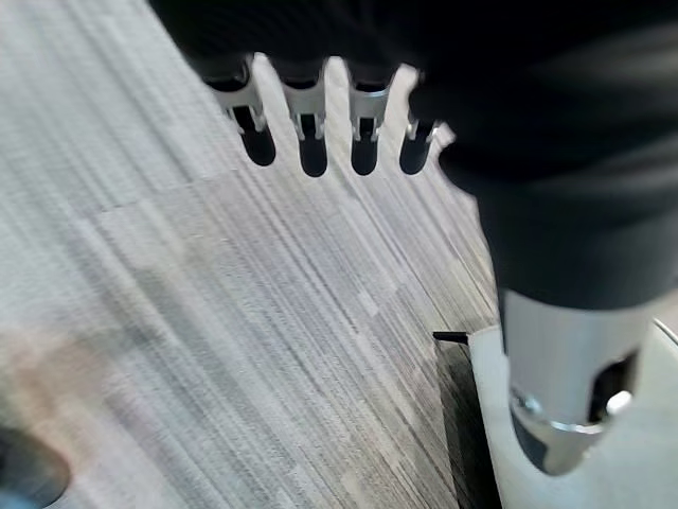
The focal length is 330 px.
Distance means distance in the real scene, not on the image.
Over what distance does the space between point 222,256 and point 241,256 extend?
0.035 meters

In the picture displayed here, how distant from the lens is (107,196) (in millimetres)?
537

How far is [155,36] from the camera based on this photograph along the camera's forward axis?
26.44 inches

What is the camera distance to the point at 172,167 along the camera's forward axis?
615mm

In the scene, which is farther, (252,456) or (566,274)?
(252,456)

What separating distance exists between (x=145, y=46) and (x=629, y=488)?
117.0cm

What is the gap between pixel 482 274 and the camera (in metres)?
1.246

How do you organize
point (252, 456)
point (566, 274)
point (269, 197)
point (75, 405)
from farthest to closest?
1. point (269, 197)
2. point (252, 456)
3. point (75, 405)
4. point (566, 274)

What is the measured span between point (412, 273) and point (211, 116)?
2.128 ft

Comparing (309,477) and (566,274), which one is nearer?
(566,274)

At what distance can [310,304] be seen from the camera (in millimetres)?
725

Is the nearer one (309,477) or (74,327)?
(74,327)

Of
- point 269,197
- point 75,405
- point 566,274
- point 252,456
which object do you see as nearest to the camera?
point 566,274

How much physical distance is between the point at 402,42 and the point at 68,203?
2.027 ft

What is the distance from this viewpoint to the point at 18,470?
0.376 metres

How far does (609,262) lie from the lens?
6.0 cm

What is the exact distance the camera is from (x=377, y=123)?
150 mm

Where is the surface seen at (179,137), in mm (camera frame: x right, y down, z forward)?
(-314, -259, 635)

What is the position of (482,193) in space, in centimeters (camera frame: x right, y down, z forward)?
(2.7, -1.6, 6.5)

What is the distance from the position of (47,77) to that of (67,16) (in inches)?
5.44

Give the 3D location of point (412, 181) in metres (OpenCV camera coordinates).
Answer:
(0.232, -0.317, 1.141)

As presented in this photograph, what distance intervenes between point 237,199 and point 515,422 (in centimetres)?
67.0

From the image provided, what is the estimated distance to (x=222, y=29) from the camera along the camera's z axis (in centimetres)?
6.9
